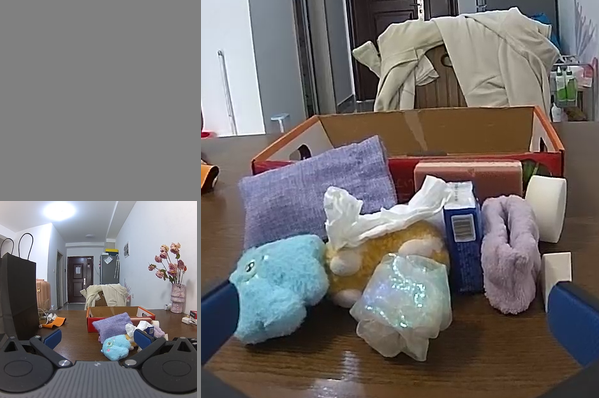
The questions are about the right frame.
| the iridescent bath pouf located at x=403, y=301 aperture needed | 58 mm |
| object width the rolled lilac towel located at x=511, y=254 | 42 mm |
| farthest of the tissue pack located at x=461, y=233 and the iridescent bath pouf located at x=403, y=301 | The tissue pack |
